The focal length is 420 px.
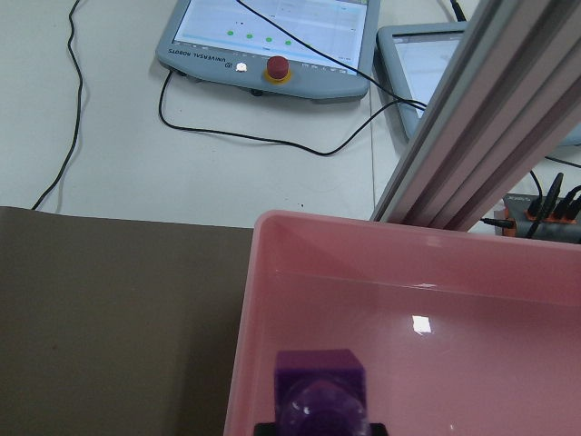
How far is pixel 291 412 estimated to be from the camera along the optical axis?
13.5cm

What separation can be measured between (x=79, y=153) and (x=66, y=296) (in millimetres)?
255

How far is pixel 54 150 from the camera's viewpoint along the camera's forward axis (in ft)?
1.774

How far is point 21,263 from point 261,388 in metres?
0.232

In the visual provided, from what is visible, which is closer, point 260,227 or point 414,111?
point 260,227

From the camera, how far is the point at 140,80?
601mm

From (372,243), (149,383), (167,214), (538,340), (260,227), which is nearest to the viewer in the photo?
(260,227)

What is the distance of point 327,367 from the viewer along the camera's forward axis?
146 mm

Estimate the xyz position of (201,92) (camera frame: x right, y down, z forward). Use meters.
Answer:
(-0.127, -0.181, 0.597)

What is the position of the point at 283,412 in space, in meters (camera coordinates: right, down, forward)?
(-0.002, 0.062, 0.136)

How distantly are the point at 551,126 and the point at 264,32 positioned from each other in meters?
0.498

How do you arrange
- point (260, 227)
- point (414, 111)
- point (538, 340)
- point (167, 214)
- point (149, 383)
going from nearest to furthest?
point (260, 227), point (149, 383), point (538, 340), point (167, 214), point (414, 111)

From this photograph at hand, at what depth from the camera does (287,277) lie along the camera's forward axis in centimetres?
36.3

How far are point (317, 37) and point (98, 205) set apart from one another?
1.248ft

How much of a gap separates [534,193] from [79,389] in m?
0.552

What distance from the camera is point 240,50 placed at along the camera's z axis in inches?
23.43

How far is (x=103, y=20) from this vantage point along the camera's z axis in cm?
65.0

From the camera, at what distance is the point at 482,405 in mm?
328

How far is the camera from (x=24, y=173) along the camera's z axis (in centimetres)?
52.3

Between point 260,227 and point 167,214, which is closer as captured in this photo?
point 260,227

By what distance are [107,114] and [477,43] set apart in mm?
516

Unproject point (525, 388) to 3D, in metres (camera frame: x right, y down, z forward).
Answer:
(0.186, 0.134, 0.335)

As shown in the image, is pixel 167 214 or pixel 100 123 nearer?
pixel 167 214
